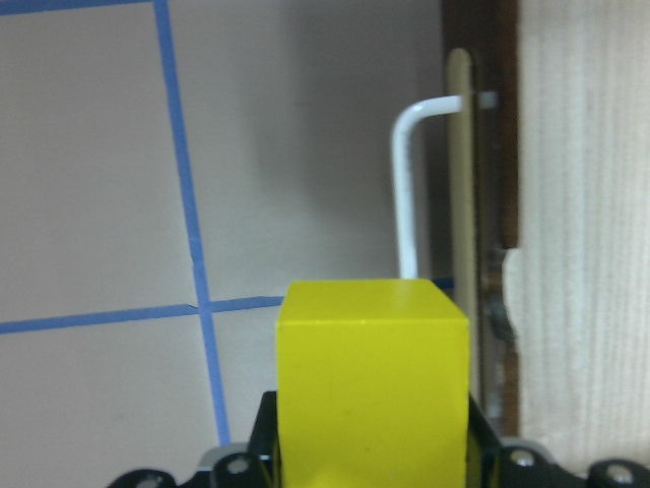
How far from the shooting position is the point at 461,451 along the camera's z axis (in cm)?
12.8

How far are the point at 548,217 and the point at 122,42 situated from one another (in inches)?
12.41

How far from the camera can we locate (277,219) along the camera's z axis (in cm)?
37.9

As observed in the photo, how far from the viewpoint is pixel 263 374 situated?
40.6 centimetres

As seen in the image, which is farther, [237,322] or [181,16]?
[237,322]

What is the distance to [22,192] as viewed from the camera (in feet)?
1.193

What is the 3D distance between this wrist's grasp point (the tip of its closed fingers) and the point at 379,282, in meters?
0.045

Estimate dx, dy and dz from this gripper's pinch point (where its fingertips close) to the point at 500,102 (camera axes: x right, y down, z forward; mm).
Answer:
(53, -112, 20)

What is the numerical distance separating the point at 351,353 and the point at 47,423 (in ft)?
1.296

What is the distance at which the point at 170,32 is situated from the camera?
1.132 ft

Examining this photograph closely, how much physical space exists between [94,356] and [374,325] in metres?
0.349

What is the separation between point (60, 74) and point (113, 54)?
0.138 ft

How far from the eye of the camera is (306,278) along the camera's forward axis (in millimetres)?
391

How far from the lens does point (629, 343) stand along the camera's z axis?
0.919 ft

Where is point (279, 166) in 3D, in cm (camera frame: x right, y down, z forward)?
(-3.8, -6.3, 37.0)

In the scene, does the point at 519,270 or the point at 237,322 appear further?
the point at 237,322

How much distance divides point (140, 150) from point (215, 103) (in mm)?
69

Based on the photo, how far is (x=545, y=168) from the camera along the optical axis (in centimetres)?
25.6

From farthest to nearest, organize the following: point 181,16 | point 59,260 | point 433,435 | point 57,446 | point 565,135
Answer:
point 57,446 > point 59,260 > point 181,16 > point 565,135 > point 433,435

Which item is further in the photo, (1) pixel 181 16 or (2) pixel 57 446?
(2) pixel 57 446

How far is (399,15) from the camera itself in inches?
13.85

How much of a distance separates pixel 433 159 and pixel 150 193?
0.225m

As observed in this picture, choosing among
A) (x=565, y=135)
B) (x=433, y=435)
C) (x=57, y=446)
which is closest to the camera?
(x=433, y=435)

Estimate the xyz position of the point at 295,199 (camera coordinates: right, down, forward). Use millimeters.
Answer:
(-26, -37, 376)

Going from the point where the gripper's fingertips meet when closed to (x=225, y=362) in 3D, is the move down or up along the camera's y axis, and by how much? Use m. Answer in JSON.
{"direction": "down", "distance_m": 0.042}

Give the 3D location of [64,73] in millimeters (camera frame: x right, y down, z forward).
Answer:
(-194, -127, 347)

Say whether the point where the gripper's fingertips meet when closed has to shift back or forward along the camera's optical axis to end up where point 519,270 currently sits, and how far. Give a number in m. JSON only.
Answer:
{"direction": "forward", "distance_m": 0.108}
